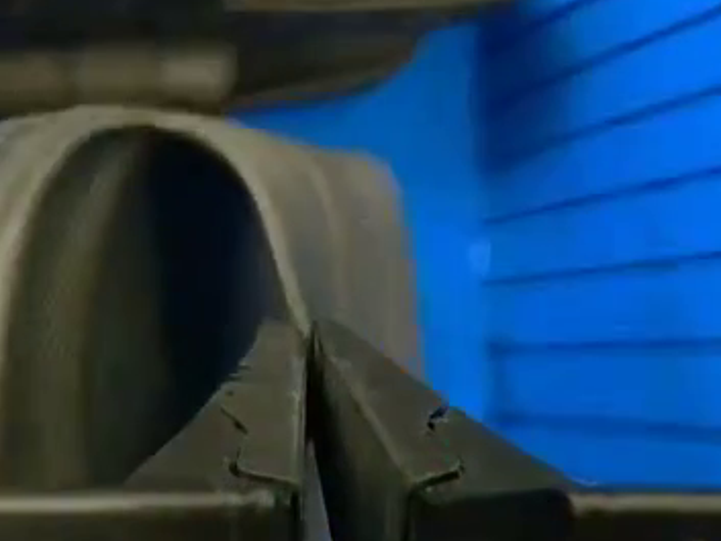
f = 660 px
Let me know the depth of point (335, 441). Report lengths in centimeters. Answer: 8.6 cm.
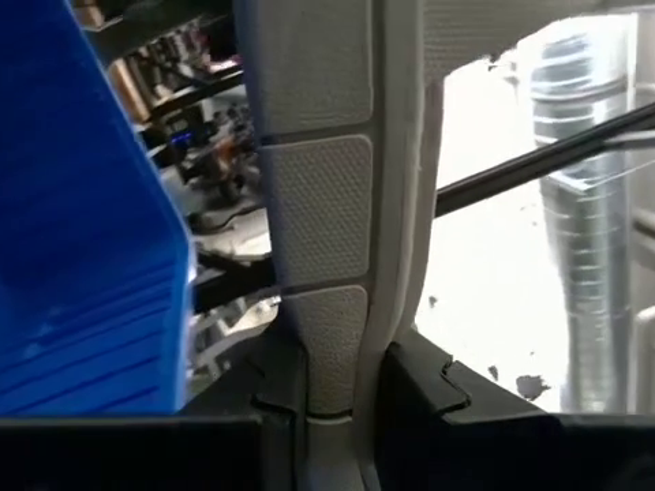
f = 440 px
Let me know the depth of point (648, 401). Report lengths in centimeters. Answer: 289.2 cm.
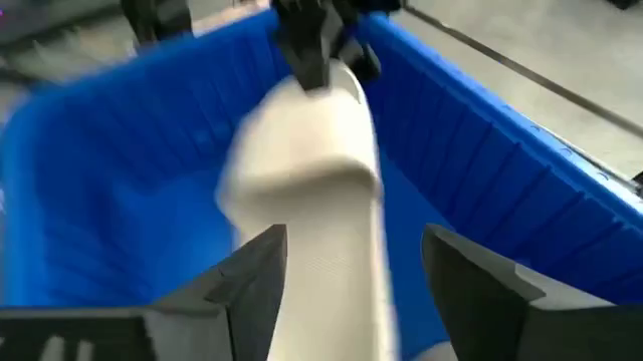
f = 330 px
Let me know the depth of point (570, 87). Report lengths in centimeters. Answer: 180.6 cm.
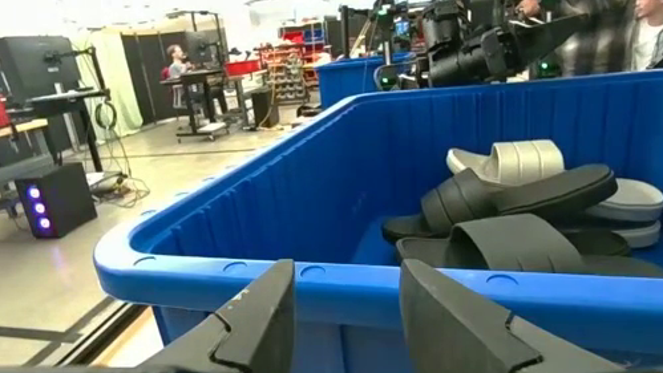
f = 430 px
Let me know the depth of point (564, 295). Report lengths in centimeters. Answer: 13.7 cm.
